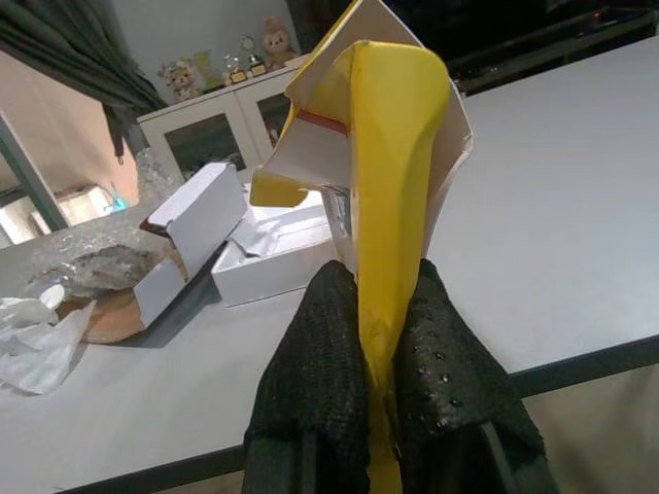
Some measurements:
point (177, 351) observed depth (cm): 28.7
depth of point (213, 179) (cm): 35.7
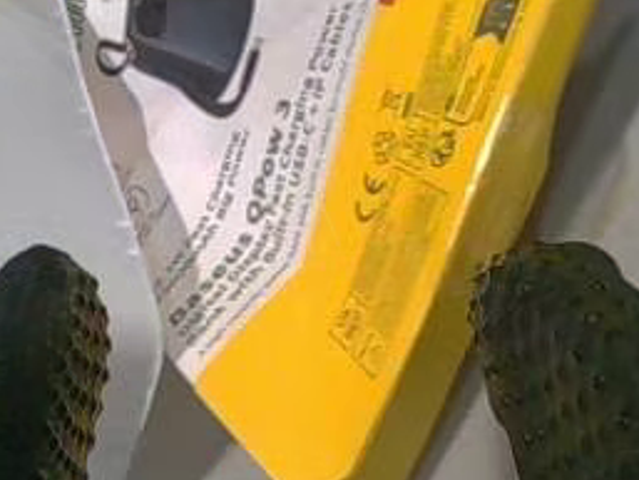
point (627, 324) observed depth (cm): 8.4
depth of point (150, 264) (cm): 20.5
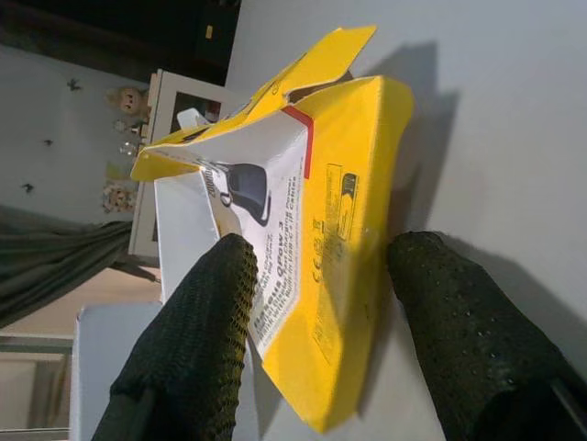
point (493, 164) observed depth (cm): 8.2
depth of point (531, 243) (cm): 7.1
